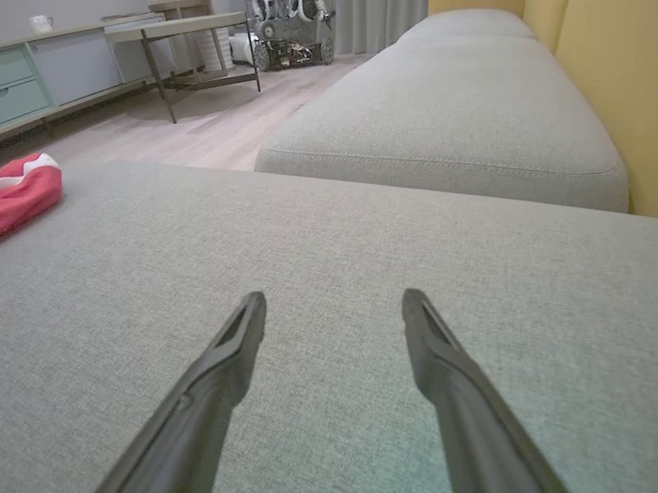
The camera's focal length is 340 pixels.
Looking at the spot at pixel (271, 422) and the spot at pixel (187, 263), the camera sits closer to the spot at pixel (271, 422).
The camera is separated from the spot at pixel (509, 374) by 0.149 m.
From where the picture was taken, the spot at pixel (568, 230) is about 0.248 m away.
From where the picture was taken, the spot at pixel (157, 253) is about 0.256 m away.
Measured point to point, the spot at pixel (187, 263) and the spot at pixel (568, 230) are 0.280 m apart.
